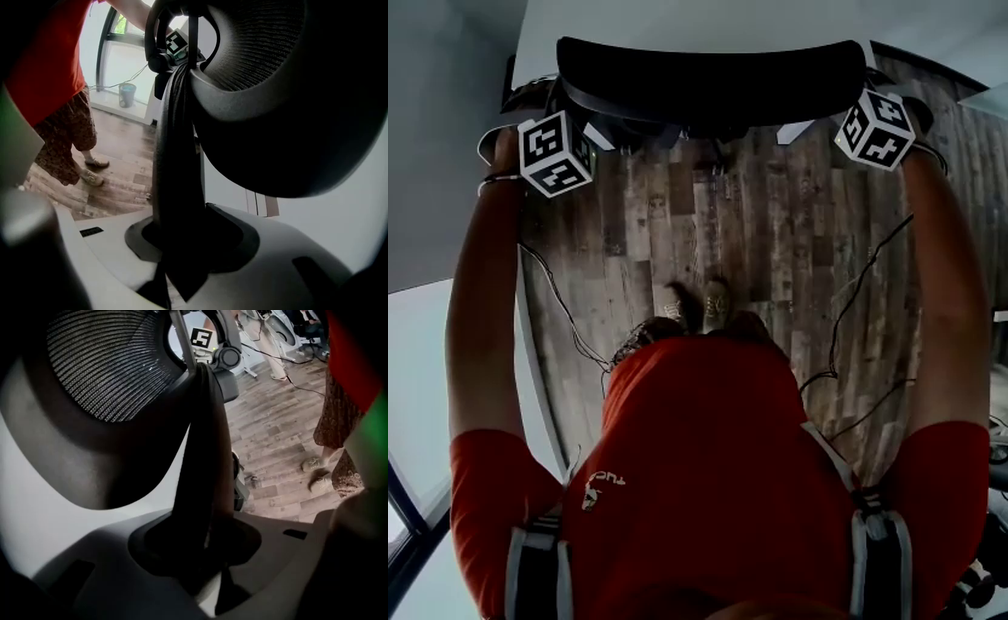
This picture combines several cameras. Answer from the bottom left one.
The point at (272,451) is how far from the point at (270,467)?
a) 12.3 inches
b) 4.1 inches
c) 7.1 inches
c

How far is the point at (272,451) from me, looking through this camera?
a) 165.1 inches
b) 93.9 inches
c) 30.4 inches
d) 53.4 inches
c

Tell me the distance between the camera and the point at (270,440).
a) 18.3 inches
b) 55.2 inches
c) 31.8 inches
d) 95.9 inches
c

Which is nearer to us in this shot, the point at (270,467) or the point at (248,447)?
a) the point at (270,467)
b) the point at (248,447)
a

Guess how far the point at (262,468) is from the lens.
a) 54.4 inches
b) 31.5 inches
b

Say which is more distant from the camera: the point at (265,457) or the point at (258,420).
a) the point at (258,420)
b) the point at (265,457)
a

